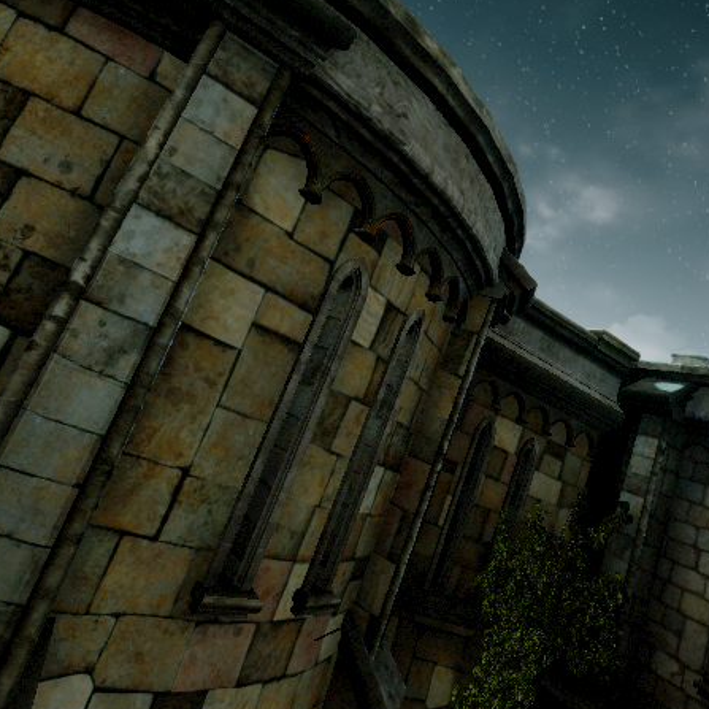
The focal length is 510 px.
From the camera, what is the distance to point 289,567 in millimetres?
4051

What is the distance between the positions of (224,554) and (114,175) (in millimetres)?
2559

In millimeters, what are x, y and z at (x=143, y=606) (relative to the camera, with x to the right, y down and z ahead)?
(-1328, 1551, 3266)

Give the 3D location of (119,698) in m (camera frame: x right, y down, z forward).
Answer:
(-1.44, 2.07, 3.24)

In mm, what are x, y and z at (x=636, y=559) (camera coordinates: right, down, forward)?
(4012, 2873, 8108)

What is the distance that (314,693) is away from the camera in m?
4.95

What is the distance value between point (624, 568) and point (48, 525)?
8124mm

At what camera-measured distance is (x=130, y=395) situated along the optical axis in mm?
2712

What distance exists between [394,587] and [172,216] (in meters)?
4.19

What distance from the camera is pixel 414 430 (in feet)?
18.2

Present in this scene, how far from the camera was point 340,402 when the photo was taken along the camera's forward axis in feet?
13.4

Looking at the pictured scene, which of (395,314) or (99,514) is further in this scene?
(395,314)

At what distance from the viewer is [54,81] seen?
108 inches

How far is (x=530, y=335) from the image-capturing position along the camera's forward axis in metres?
8.12

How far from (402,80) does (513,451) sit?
6.13m

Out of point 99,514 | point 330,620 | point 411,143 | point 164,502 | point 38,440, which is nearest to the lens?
point 38,440

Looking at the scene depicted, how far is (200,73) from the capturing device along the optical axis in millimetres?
2740

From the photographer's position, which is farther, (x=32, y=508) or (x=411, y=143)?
(x=411, y=143)

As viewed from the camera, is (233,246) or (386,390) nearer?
(233,246)

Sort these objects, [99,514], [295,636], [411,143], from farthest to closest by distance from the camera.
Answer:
[295,636], [411,143], [99,514]

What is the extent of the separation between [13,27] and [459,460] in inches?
278

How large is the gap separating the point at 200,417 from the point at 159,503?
573mm

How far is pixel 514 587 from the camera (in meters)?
8.03
